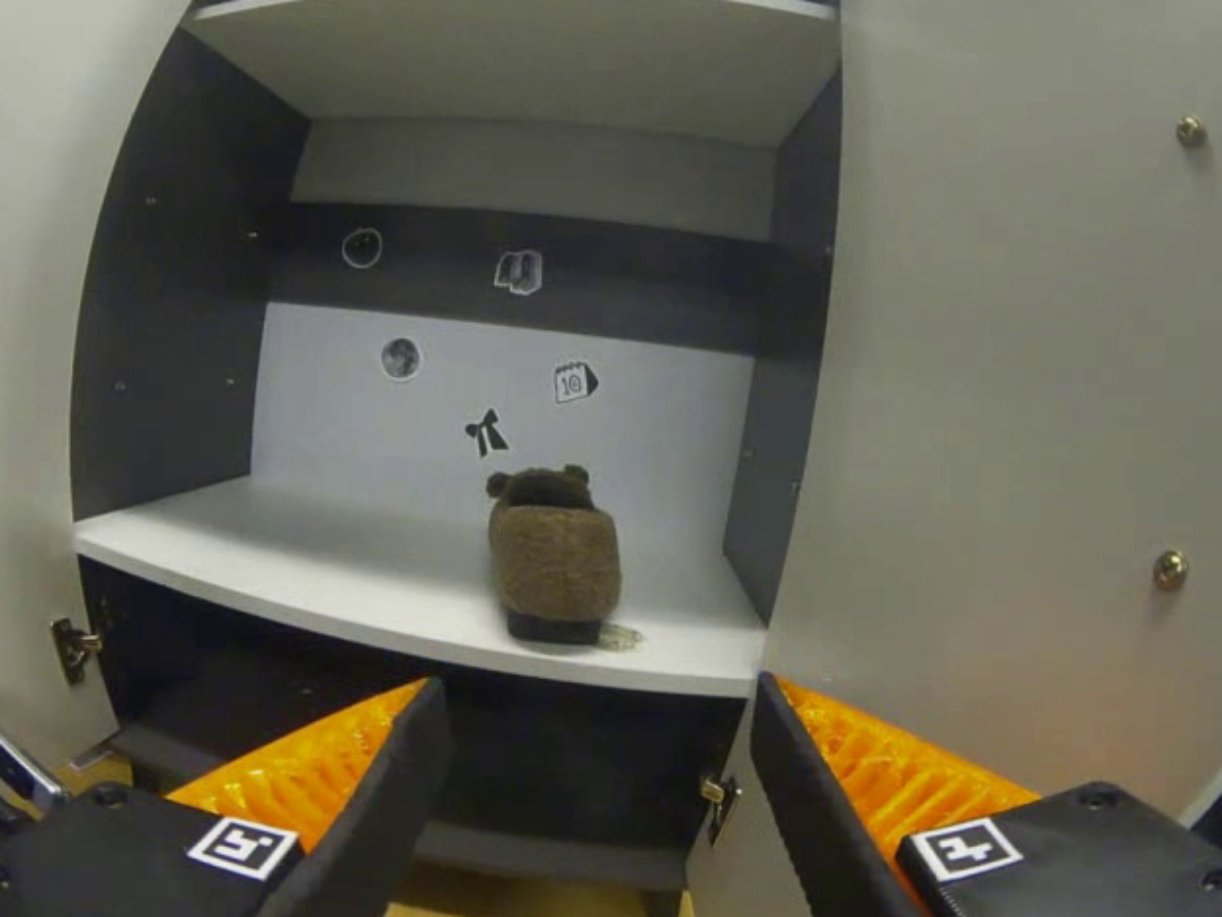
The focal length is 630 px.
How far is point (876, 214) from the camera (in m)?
0.247
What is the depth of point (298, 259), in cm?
55.6
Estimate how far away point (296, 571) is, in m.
0.373
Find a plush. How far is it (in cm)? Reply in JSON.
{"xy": [554, 534], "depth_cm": 32.5}
